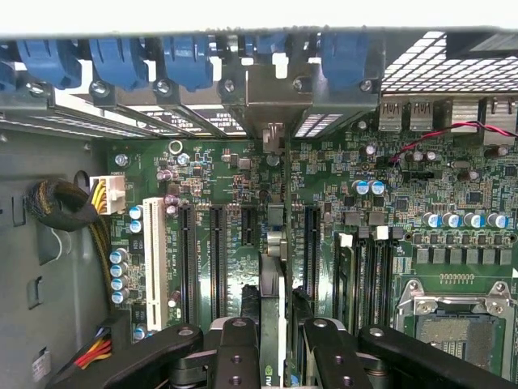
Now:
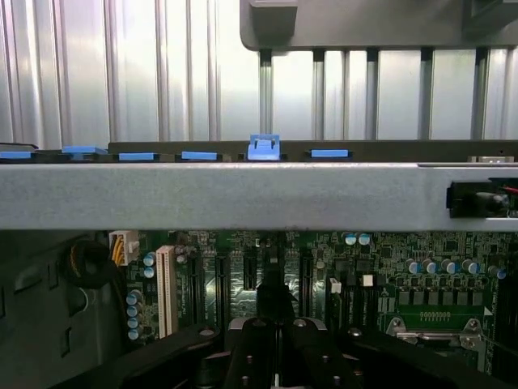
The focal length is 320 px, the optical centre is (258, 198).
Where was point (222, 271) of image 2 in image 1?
[218, 223]
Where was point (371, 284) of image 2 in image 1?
[386, 237]
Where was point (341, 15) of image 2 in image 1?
out of view
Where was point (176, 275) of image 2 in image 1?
[165, 231]
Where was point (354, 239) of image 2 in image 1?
[366, 188]
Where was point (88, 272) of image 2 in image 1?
[61, 211]
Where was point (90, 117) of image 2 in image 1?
hidden
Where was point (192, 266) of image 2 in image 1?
[183, 218]
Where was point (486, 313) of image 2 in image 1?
[514, 275]
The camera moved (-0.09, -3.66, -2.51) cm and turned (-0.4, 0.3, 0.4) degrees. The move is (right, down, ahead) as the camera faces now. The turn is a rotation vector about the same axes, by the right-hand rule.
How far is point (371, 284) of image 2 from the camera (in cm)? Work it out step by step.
In image 1: (386, 237)
Lens distortion: small
With the camera's turn undone = (386, 237) rotated by (0.4, -0.3, -0.4) degrees = (384, 234)
Parallax in y = 234 - 284 = -50 px
Pixels from centre = 234 - 198 = 36 px
Depth = (focal length * move down - pixels from centre * move ahead) / parallax = (320 * (-3.66) - 36 * (-2.51)) / (-50) = (-1171.2 - (-90.36)) / (-50) = -1080.84 / (-50) = 21.6 cm
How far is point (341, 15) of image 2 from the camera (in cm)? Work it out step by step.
In image 1: out of view, so can't triangulate
Depth ~ 22.8 cm
